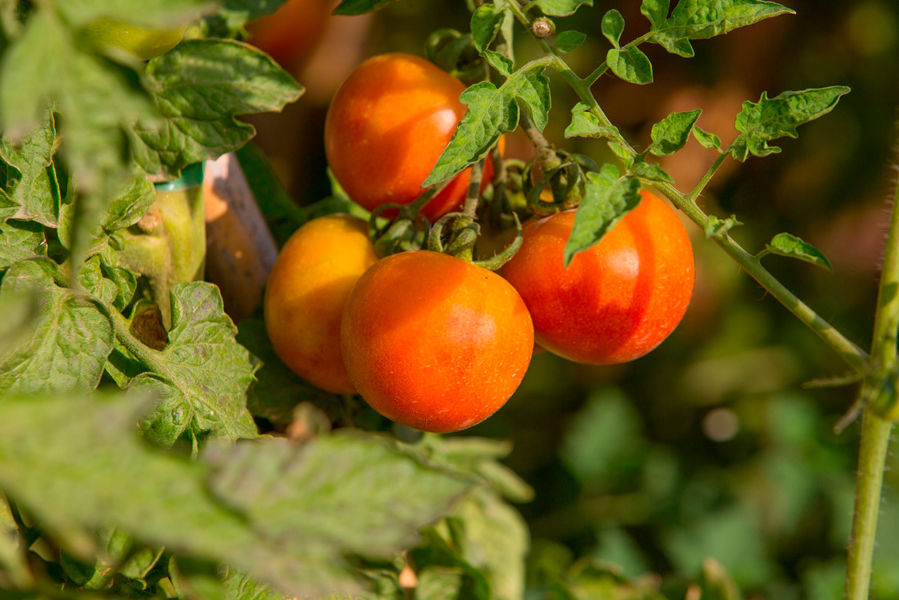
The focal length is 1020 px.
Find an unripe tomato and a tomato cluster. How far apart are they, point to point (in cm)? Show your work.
Unripe tomato: at (434, 340), depth ~ 30.8 cm
Tomato cluster: at (445, 298), depth ~ 31.0 cm
Offset in the image plane ~ 1.3 cm
Depth offset = 31.0 - 30.8 = 0.2 cm
Straight-line distance = sqrt(offset in the image plane**2 + depth offset**2) = sqrt(1.3**2 + 0.2**2) = 1.3 cm
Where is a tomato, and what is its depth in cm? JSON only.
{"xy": [606, 283], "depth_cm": 32.1}
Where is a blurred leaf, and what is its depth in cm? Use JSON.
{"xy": [208, 102], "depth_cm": 31.3}
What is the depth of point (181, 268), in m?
0.34
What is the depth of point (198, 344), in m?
0.32
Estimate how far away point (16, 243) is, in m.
0.28
